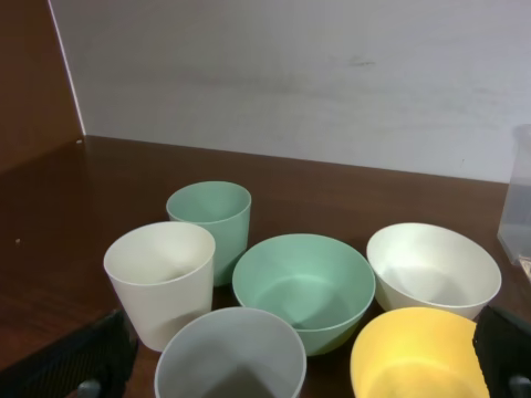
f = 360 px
Prompt: Imagine the robot picked up the green cup @ <303, 276> and placed it at the grey cup @ <232, 357>. Would it have moved the object closer to the camera or farther from the camera?
Response: Closer.

Prompt: In the camera view, which horizontal direction from the grey cup @ <232, 357> is the gripper in?
Response: Right.

Prompt: Which vertical direction in the frame gets the grey cup @ <232, 357> over to the green cup @ <303, 276>?
Response: Up.

